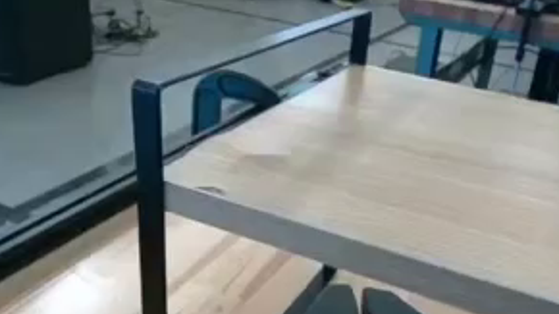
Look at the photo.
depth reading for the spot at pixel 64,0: 356.9 cm
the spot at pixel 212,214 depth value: 21.0 cm
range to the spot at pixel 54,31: 356.3 cm
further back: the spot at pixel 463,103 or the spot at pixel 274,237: The spot at pixel 463,103
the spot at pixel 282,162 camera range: 23.7 cm
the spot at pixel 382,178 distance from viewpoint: 23.3 cm
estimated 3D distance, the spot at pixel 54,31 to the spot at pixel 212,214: 363.2 cm
